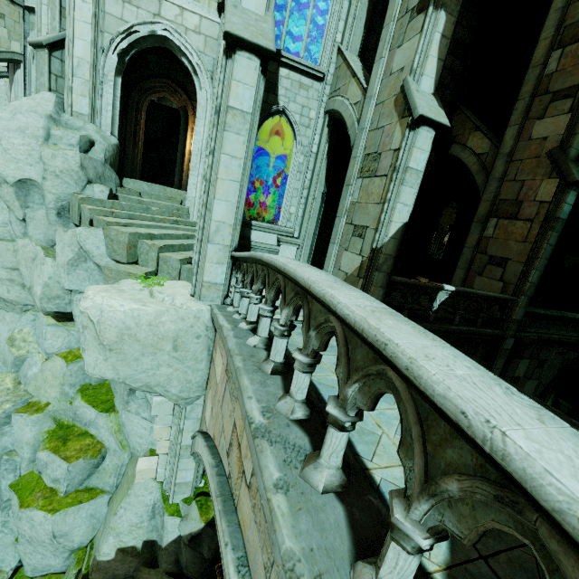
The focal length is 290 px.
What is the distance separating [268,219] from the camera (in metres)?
17.8

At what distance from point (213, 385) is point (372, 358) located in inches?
196

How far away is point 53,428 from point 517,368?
626 inches

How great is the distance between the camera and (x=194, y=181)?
1070 centimetres

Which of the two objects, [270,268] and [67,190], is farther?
[67,190]

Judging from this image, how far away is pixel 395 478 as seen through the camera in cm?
258

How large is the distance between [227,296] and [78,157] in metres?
6.49

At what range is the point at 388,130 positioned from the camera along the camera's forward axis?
750cm

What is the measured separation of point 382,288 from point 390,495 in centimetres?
665

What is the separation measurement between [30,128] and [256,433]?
10936mm

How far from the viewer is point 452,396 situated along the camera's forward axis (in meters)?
1.04

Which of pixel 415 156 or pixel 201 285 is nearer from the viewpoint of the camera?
pixel 201 285

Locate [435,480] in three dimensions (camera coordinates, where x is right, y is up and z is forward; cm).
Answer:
(60, -78, 118)

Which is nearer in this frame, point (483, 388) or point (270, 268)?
point (483, 388)

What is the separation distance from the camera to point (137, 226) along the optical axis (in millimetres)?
8617

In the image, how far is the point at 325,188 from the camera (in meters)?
11.9

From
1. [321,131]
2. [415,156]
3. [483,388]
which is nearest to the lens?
[483,388]

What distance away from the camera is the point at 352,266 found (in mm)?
8344

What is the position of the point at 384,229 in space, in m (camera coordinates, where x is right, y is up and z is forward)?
(2.38, 1.52, 7.29)

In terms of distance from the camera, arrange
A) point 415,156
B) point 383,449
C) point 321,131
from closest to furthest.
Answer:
point 383,449 → point 415,156 → point 321,131

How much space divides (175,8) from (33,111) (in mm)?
5357

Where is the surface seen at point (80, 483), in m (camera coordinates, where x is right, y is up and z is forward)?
(-6.06, -5.64, 8.41)

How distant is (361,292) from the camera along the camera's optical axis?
216cm
